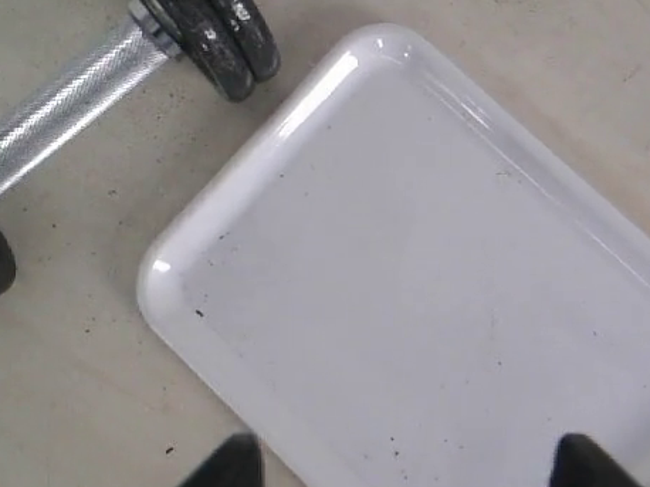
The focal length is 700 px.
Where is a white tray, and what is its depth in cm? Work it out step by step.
Position in the image: (405, 291)
Opposite edges: (304, 480), (588, 186)
Size in the image = √((588 − 304)² + (480 − 186)²) = 409 px
Actual size ≈ 19.3 cm
Depth = focal length × actual size ÷ size in the image = 700 × 19.3 ÷ 409 = 33.0 cm
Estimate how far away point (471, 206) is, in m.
0.34
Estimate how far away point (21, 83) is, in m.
0.37
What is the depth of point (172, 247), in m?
0.35
